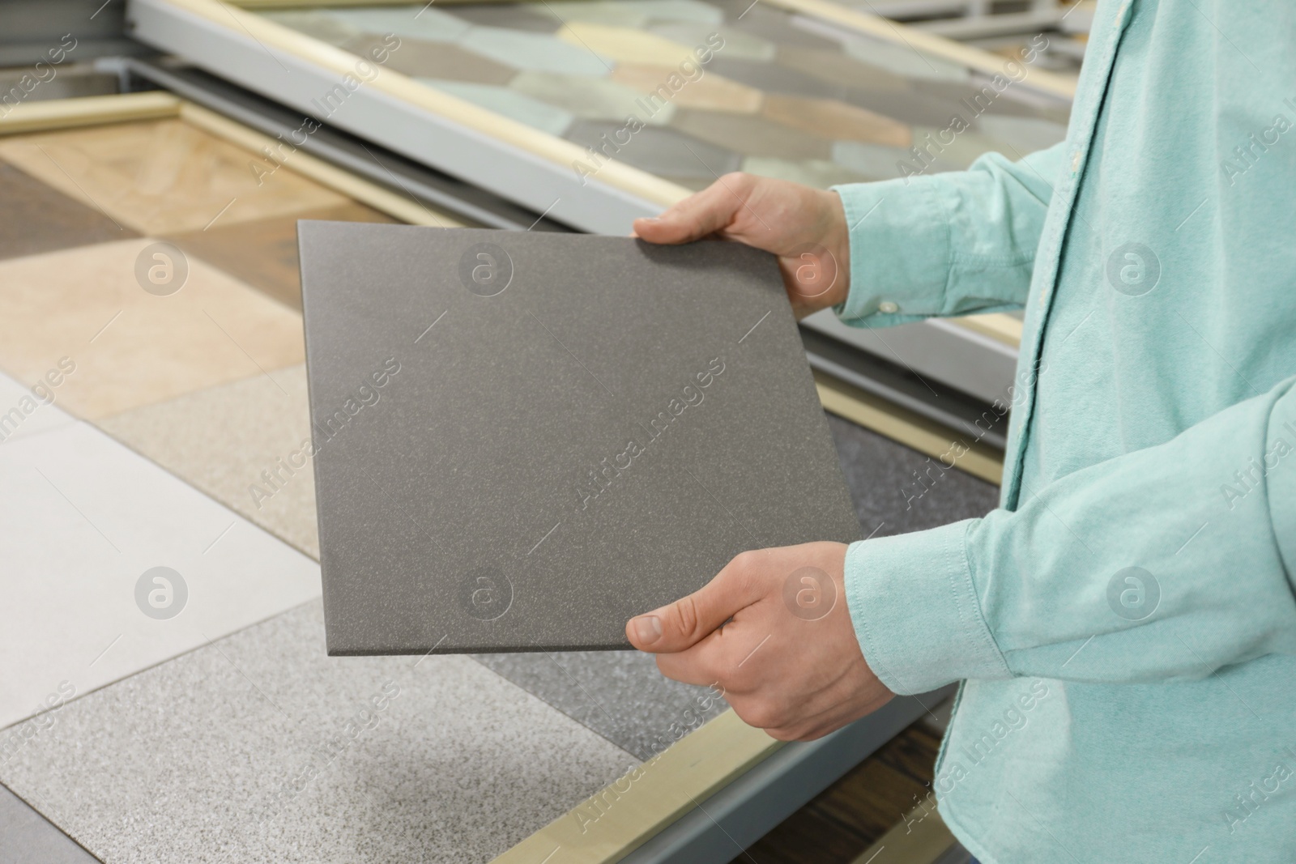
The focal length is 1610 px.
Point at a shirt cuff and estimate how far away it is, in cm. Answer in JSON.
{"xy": [920, 610], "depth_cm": 84.3}
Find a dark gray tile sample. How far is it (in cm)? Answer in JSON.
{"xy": [547, 432], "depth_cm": 97.7}
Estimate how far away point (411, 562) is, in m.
0.890
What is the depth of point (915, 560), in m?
0.849
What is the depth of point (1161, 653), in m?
0.795
